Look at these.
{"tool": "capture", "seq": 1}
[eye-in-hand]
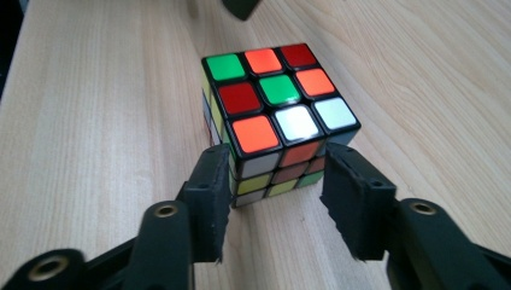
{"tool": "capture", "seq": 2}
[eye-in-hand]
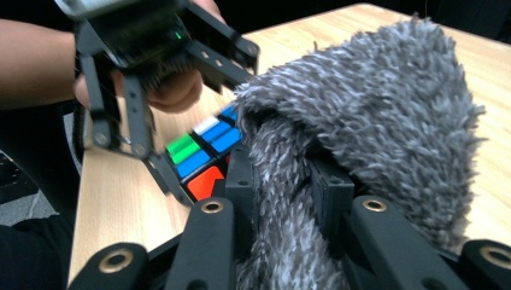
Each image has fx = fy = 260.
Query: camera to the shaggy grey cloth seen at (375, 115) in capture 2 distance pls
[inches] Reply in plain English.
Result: Relative to the camera, the shaggy grey cloth seen at (375, 115) in capture 2 sits at a depth of 3.0 inches.
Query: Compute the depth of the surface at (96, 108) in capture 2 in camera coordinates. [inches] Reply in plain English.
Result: The estimated depth of the surface at (96, 108) in capture 2 from the camera is 5.7 inches.
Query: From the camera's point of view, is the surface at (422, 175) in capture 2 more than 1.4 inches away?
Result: Yes
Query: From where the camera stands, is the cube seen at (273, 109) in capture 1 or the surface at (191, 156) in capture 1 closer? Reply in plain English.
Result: Of the cube seen at (273, 109) in capture 1 and the surface at (191, 156) in capture 1, the one in front from the camera's view is the cube seen at (273, 109) in capture 1.
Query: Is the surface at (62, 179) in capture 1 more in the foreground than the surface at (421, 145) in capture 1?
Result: Yes
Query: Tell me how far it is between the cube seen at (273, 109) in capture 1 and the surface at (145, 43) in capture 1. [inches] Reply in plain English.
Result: The cube seen at (273, 109) in capture 1 and the surface at (145, 43) in capture 1 are 5.7 inches apart.
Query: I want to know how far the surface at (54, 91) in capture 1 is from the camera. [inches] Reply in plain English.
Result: From the look of it, the surface at (54, 91) in capture 1 is 6.5 inches from the camera.
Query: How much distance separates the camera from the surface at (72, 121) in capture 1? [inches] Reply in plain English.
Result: The depth of the surface at (72, 121) in capture 1 is 6.1 inches.
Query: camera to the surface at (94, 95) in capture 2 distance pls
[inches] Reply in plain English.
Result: The surface at (94, 95) in capture 2 appears at a camera distance of 5.7 inches.
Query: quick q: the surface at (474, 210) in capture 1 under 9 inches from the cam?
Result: Yes
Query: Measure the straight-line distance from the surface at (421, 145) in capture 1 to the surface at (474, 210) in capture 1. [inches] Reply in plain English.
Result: A string stretched from the surface at (421, 145) in capture 1 to the surface at (474, 210) in capture 1 would measure 1.9 inches.
